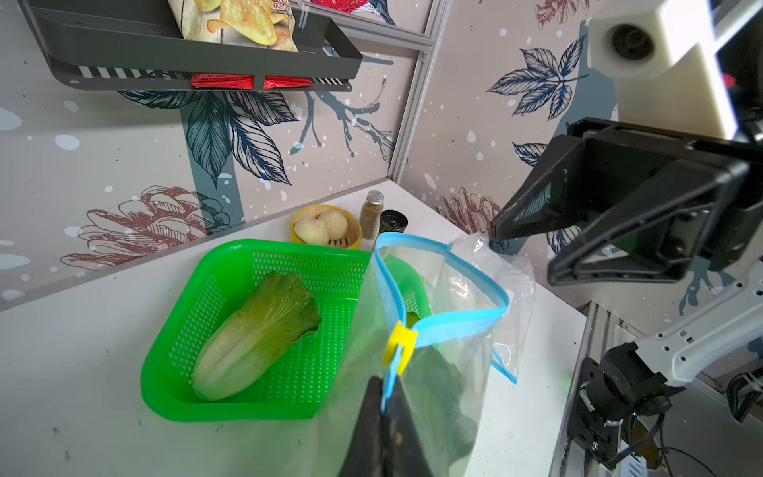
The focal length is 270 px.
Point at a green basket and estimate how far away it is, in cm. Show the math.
Pixel: (287, 394)
Endpoints: (225, 419), (276, 242)
Apparent size = √((276 − 225)² + (419 − 242)²) = 184 px
Real size ≈ 26.3 cm
Depth = focal length × real size ÷ apparent size = 270 × 26.3 ÷ 184 = 38.6 cm
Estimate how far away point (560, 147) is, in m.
0.178
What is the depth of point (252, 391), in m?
0.392
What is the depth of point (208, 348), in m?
0.350
